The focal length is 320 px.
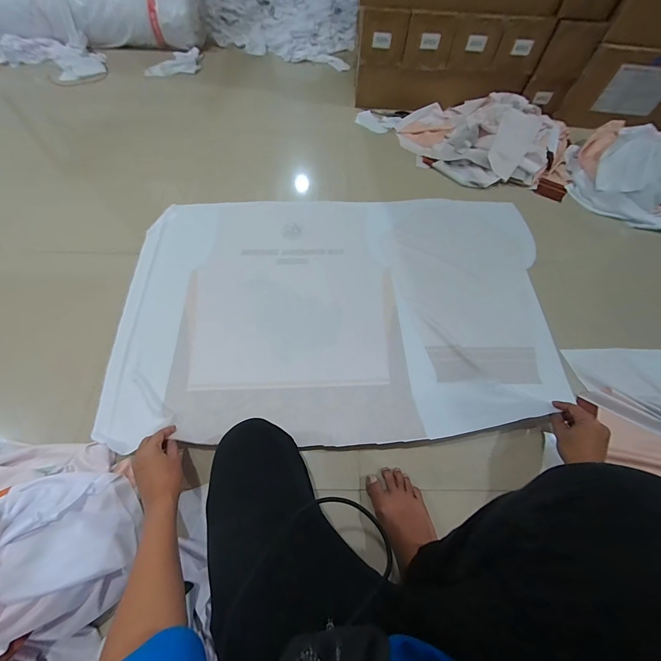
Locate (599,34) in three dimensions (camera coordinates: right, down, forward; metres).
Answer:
(0.758, -0.835, 0.900)

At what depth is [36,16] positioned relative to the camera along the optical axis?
124.7 centimetres

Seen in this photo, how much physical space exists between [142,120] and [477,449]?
78.34 inches

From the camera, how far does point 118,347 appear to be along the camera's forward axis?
2.518ft

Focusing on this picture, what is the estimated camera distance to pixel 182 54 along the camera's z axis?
4.382 feet

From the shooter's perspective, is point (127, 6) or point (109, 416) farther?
point (127, 6)

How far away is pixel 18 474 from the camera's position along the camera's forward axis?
618mm

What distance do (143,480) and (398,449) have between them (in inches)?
19.02

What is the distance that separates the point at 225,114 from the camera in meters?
1.552

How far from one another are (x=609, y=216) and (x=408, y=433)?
3.406 ft

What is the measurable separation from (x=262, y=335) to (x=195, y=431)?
0.891 feet

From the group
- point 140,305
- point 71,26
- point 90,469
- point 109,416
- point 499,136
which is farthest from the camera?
point 71,26

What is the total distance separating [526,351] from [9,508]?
1079 mm

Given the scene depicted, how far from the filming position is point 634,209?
100.0 centimetres

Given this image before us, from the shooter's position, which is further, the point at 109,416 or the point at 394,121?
the point at 394,121

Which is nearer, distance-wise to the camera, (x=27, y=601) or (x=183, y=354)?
(x=27, y=601)

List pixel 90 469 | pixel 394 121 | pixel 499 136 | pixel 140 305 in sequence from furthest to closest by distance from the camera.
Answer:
pixel 394 121, pixel 499 136, pixel 140 305, pixel 90 469

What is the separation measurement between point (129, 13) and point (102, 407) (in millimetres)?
1572

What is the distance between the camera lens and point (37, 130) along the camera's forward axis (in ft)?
5.794

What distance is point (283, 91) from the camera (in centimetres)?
148.2

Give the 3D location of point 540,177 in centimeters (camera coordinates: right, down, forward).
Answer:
(67.8, -49.4, 102.9)

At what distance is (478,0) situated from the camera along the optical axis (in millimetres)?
916

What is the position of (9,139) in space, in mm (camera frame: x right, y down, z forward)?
(-1726, -1028, 1712)
